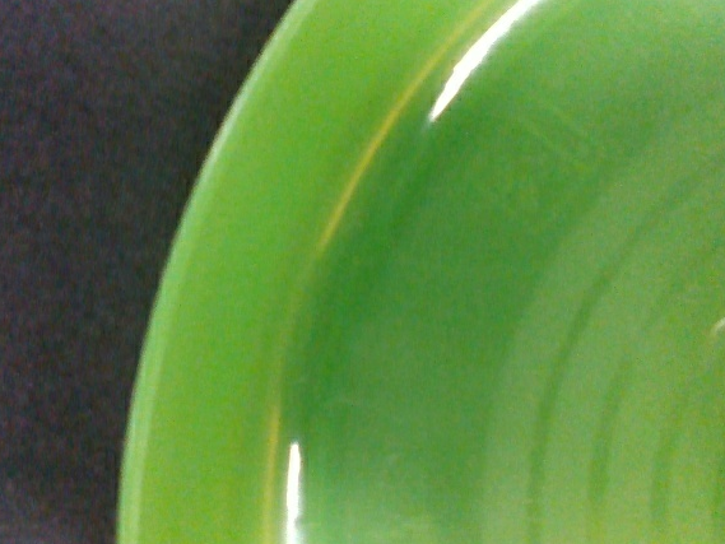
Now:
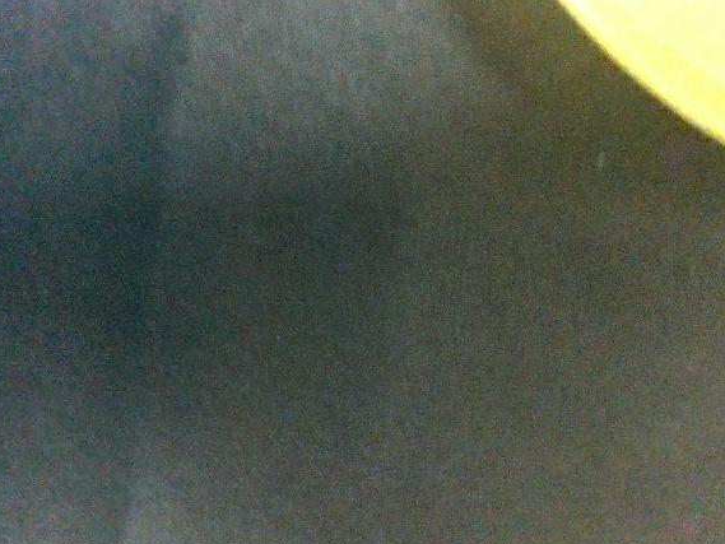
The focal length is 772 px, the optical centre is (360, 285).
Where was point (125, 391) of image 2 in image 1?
out of view
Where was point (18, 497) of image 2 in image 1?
out of view
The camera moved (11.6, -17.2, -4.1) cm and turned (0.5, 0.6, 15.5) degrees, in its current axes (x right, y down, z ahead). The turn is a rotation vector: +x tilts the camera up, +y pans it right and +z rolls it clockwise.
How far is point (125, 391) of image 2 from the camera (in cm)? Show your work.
In image 1: out of view, so can't triangulate
Estimated depth: about 13.1 cm
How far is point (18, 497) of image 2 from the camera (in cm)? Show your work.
In image 1: out of view, so can't triangulate
Estimated depth: about 13.2 cm
